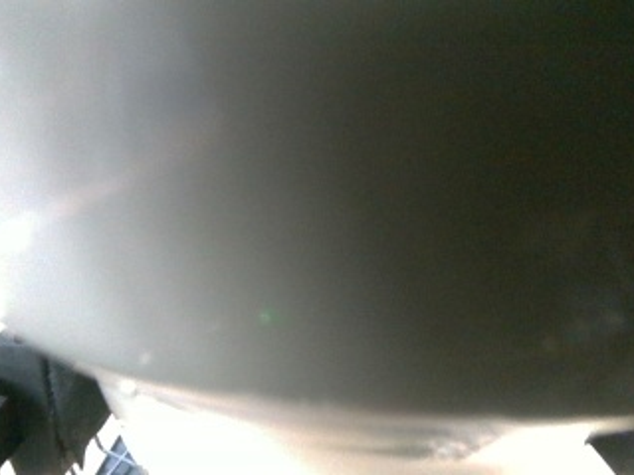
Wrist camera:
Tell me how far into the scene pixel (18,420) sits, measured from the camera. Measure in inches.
About 2.7 inches.
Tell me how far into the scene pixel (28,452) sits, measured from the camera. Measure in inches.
About 2.8 inches.
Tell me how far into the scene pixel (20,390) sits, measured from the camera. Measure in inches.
About 2.6 inches.
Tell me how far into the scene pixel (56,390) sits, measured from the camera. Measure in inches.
About 2.7 inches.
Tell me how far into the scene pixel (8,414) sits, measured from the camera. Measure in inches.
About 2.6 inches.
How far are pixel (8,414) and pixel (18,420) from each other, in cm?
It comes to 0.3 centimetres.
